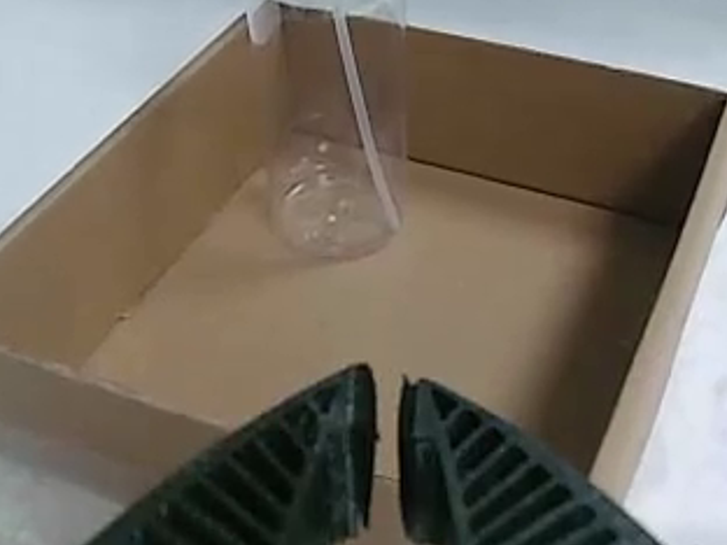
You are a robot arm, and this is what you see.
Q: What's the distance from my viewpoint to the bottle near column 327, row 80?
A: 27.9cm
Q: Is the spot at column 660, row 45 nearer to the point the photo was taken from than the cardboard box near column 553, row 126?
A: nope
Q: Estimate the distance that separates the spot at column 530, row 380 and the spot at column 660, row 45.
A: 18.1cm
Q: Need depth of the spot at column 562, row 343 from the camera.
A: 28.0cm
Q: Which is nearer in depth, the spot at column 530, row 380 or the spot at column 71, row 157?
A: the spot at column 530, row 380
